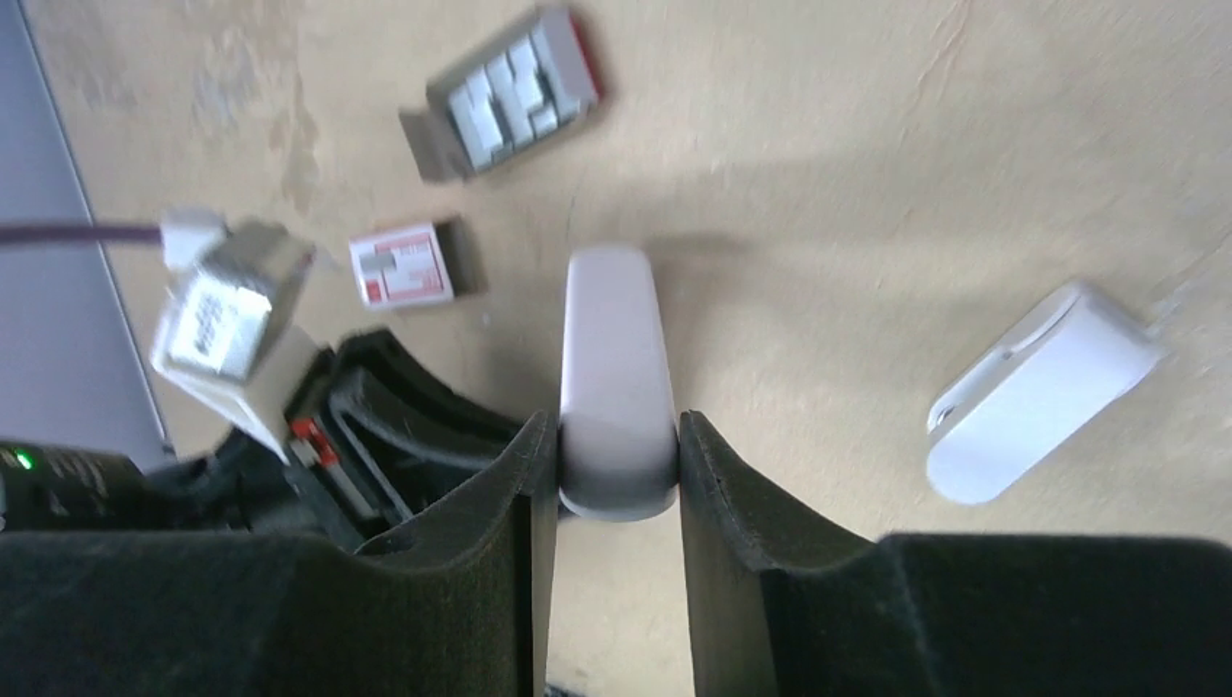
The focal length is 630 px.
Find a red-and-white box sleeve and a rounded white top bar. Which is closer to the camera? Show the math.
Red-and-white box sleeve: pixel (407, 266), depth ~ 30.5 cm
Rounded white top bar: pixel (616, 378), depth ~ 14.8 cm
Depths: 14.8 < 30.5
Closer to the camera: rounded white top bar
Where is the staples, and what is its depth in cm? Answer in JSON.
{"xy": [501, 90], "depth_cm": 25.7}
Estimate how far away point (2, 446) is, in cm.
18.8
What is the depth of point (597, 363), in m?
0.153
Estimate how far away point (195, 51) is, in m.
0.369
